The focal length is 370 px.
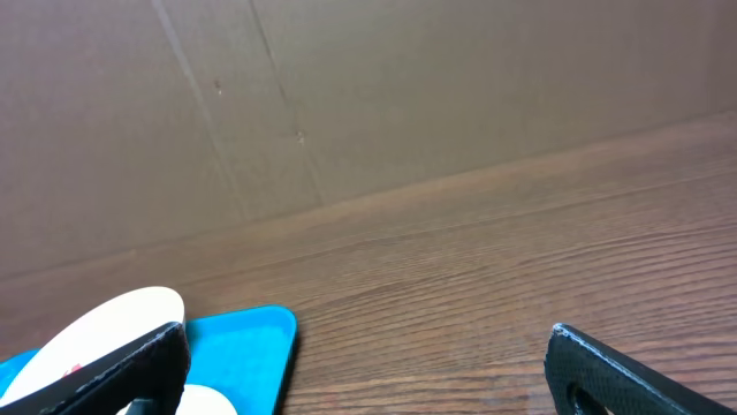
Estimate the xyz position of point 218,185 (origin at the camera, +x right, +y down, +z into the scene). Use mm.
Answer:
(-259, -37, 657)

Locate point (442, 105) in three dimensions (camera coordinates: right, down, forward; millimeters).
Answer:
(117, -152, 565)

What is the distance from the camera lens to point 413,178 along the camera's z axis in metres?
0.619

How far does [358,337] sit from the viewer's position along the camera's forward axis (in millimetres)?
351

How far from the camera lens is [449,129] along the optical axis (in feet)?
1.901

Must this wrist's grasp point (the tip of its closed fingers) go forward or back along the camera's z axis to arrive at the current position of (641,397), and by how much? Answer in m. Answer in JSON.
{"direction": "back", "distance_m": 0.032}

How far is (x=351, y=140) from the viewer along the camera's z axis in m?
0.601

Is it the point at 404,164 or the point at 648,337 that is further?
the point at 404,164

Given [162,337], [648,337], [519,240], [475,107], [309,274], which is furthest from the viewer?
[475,107]

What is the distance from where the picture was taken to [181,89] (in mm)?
590

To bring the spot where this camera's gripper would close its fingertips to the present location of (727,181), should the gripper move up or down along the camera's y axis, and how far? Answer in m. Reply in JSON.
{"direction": "up", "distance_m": 0.061}

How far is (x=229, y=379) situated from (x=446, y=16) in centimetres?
51.4

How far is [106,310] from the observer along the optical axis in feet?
1.490

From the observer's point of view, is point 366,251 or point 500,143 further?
point 500,143

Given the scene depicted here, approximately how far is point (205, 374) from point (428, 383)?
220 millimetres

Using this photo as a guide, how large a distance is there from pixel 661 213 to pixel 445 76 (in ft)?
1.050

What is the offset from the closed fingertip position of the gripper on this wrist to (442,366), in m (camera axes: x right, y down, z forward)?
(0.062, 0.093, 0.202)

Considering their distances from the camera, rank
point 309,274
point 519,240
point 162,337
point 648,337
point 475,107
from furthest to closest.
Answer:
point 475,107 > point 309,274 > point 519,240 > point 648,337 > point 162,337

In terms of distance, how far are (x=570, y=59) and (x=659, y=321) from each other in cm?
38.7

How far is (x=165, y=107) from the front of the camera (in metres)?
0.605

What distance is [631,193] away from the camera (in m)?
0.426

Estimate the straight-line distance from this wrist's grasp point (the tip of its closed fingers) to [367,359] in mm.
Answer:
251

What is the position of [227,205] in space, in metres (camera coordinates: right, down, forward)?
(-0.248, 0.000, 0.672)

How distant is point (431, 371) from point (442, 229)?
8.29 inches

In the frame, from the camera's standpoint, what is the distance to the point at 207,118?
0.607 metres

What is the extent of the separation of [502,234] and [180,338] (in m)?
0.394

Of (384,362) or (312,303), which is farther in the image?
(312,303)
